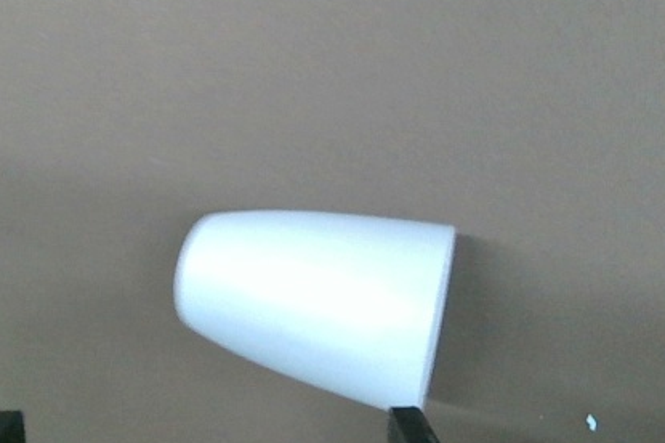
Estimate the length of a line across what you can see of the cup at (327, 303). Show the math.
Physical size ≈ 10.8 cm
Endpoints: (173, 279), (441, 321)
Size in the image = √((441 − 173)² + (321 − 279)²) = 271 px
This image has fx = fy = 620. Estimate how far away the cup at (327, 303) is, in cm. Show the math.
Distance = focal length × physical size ÷ size in the image = 620 × 10.8 ÷ 271 = 24.7 cm
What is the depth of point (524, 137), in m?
0.263
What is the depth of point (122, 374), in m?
0.345
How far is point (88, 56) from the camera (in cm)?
31.3
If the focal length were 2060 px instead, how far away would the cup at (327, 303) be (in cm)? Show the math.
Distance = focal length × physical size ÷ size in the image = 2060 × 10.8 ÷ 271 = 82.1 cm
